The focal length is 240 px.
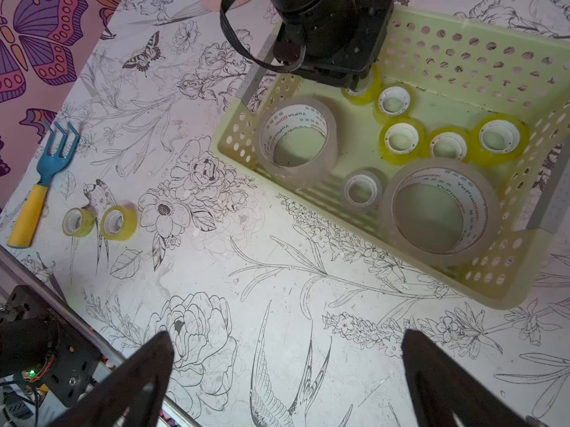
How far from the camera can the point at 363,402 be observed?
0.25m

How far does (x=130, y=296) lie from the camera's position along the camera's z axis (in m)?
0.34

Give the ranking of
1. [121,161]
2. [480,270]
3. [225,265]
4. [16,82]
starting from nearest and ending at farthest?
[480,270] < [225,265] < [121,161] < [16,82]

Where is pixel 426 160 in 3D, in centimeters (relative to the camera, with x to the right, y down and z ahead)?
(13.9, -4.9, 23.4)

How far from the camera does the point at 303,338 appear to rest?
0.28 m

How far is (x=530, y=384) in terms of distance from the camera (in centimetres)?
21.8

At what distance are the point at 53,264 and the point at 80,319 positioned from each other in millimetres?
105

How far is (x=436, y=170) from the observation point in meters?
0.24

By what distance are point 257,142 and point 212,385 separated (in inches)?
10.91

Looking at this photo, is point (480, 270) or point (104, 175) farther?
point (104, 175)

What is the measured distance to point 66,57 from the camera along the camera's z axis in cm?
50.0

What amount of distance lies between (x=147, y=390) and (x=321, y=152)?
0.754 ft

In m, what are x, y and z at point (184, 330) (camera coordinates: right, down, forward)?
(-0.130, 0.141, 0.314)

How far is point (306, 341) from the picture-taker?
0.900 ft

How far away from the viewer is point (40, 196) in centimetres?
41.6

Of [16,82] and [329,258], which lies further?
[16,82]

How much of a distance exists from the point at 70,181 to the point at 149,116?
0.18m

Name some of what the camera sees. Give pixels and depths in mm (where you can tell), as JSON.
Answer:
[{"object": "blue rake", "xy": [39, 188], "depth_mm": 416}, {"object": "small yellowish roll", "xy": [359, 92]}]
